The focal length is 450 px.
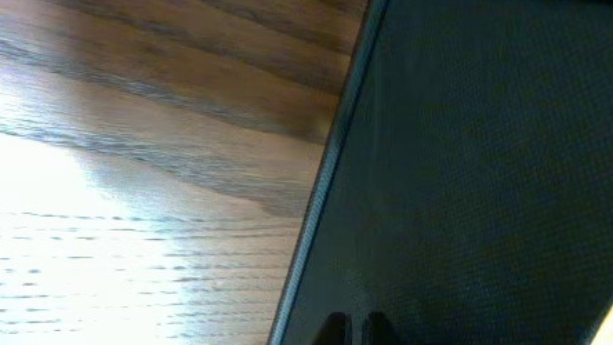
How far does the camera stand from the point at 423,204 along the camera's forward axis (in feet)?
0.290

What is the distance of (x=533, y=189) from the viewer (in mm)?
67

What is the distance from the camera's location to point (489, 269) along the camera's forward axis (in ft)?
0.238

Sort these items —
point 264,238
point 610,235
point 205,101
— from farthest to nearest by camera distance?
point 264,238 → point 205,101 → point 610,235

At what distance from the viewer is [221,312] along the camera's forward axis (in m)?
0.135

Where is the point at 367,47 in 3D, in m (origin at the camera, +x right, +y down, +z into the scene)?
(0.016, -0.032, 0.113)

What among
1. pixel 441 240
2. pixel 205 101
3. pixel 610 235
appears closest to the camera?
pixel 610 235

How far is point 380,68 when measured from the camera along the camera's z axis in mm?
109

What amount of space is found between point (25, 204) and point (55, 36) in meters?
0.037

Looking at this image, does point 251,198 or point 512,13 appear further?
point 251,198

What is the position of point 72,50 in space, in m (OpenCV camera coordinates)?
(-0.046, -0.024, 0.094)

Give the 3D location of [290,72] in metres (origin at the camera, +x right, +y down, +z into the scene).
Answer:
(-0.004, -0.025, 0.112)

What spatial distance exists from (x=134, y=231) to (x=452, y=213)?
77mm

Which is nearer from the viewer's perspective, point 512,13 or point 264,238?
point 512,13

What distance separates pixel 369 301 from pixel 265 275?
0.043 m

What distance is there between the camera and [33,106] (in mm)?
96

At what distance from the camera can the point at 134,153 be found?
107mm

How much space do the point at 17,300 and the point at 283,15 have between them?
92mm

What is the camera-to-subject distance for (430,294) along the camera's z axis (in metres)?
0.084

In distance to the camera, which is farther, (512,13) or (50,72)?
(50,72)

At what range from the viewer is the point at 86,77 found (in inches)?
3.82
